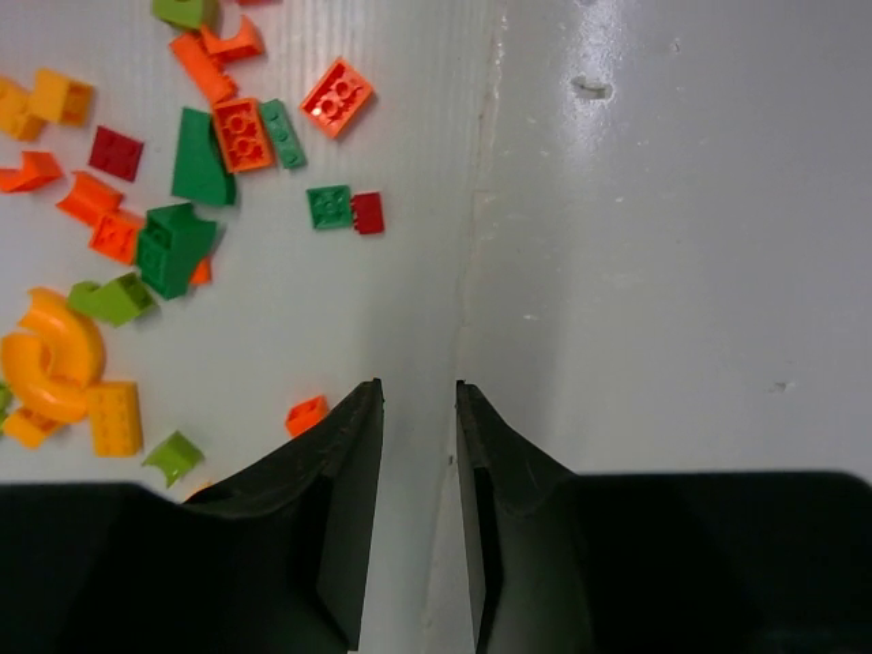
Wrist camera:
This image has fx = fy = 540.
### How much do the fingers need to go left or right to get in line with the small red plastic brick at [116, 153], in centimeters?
left 11.4 cm

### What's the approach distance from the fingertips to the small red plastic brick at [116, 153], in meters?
0.097 m

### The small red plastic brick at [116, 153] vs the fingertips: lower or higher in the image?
higher

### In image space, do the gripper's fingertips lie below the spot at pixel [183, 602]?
no

